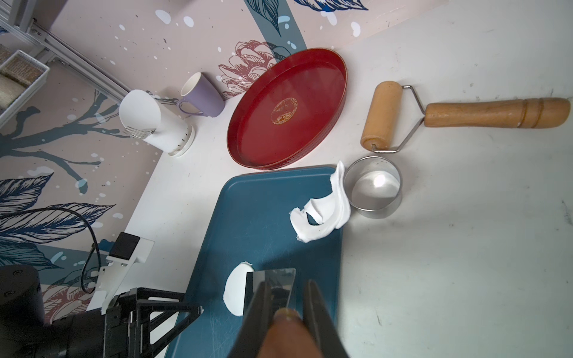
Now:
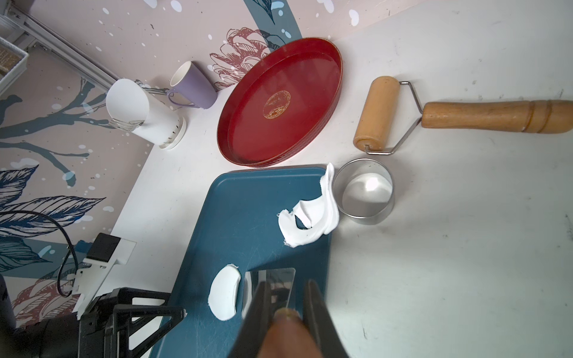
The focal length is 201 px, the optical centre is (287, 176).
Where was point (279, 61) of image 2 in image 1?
[285, 70]
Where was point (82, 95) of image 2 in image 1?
[95, 106]
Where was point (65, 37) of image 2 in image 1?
[82, 52]
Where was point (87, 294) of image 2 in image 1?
[110, 291]
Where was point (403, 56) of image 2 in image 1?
[403, 63]
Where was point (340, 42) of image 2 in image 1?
[343, 52]
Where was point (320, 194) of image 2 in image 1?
[330, 192]
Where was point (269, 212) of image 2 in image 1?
[281, 211]
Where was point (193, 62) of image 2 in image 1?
[203, 73]
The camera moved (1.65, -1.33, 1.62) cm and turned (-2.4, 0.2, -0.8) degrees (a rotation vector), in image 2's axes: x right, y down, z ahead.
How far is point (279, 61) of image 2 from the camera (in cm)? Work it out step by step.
Match in image 1: (285, 70)
Lens distortion: small, but non-square pixels can throw off triangulation
Estimated depth ≈ 49.5 cm
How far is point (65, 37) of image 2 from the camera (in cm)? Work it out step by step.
Match in image 1: (82, 52)
Lens distortion: small, but non-square pixels can throw off triangulation
Estimated depth ≈ 55.9 cm
